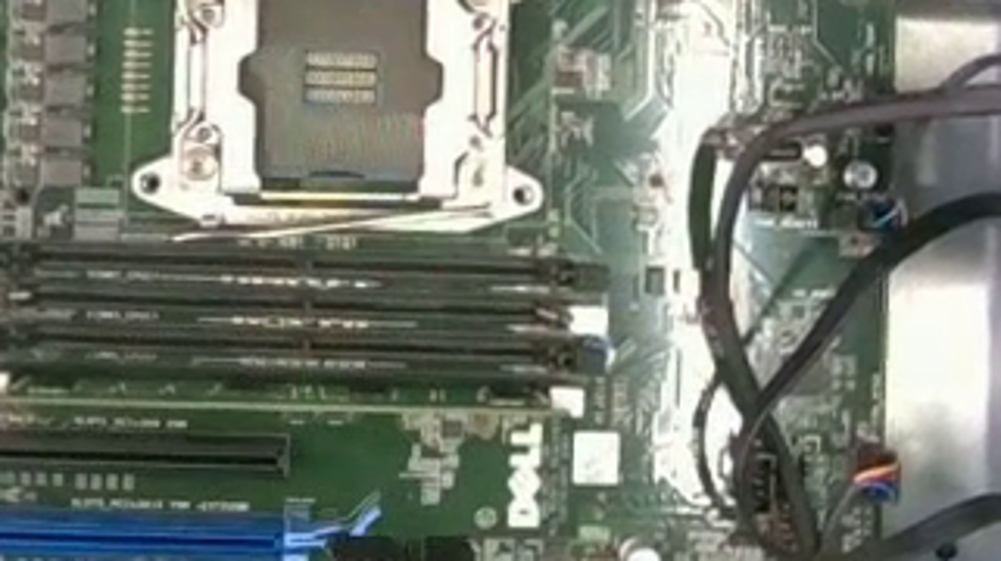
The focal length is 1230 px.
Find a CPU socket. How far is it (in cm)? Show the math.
Location: (338, 51)
Edges: (174, 74), (508, 78)
Span in pixels = √((508 − 174)² + (78 − 74)²) = 334 px
True span ≈ 8.5 cm
Depth = focal length × true span ÷ span in pixels = 1230 × 8.5 ÷ 334 = 31.3 cm
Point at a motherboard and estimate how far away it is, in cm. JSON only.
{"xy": [194, 104], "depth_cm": 31.1}
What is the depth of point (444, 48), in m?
0.31
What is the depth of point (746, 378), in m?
0.31
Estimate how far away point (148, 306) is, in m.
0.31
